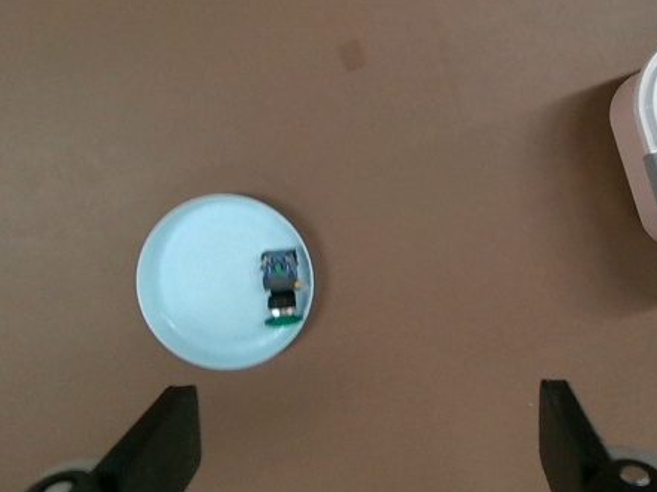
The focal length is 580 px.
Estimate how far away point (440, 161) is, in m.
0.626
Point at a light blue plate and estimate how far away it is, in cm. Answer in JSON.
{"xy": [196, 302], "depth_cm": 61.9}
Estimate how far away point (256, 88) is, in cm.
61.5
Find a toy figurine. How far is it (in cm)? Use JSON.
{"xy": [281, 284], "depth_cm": 59.3}
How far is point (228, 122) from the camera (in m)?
0.615
